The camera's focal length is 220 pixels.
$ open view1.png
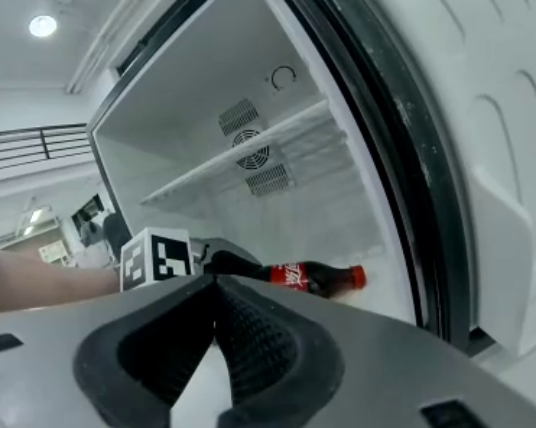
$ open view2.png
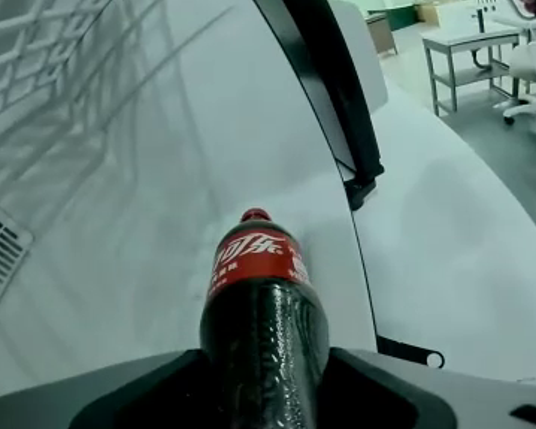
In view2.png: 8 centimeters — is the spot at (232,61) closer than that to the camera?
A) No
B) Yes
A) No
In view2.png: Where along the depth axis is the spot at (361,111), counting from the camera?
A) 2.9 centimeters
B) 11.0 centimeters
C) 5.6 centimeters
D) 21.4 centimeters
D) 21.4 centimeters
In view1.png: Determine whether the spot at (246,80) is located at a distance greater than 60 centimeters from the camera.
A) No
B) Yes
A) No
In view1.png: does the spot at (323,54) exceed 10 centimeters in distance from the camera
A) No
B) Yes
B) Yes
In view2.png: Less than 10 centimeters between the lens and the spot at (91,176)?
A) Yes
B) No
B) No
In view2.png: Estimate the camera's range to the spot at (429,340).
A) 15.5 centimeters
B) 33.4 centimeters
A) 15.5 centimeters
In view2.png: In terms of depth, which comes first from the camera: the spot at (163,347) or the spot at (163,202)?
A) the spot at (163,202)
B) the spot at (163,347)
B) the spot at (163,347)
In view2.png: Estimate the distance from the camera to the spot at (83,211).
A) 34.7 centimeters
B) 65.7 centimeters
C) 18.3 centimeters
C) 18.3 centimeters
